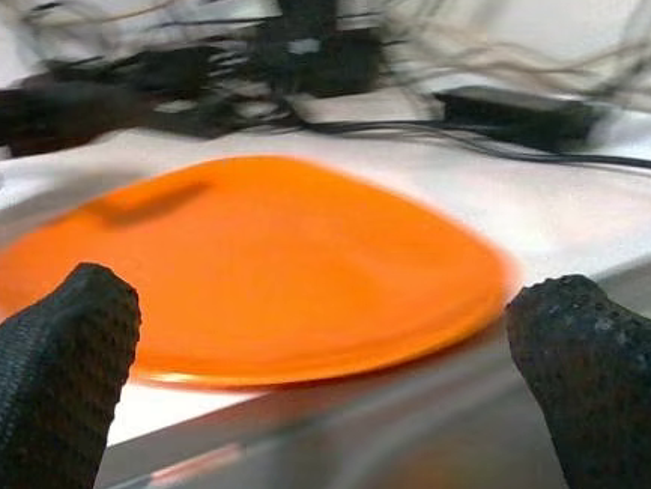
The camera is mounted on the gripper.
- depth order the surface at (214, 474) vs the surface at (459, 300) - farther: The surface at (459, 300).
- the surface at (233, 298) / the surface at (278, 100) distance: 0.366 m.
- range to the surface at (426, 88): 0.629 m.
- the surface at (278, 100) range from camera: 0.584 m.
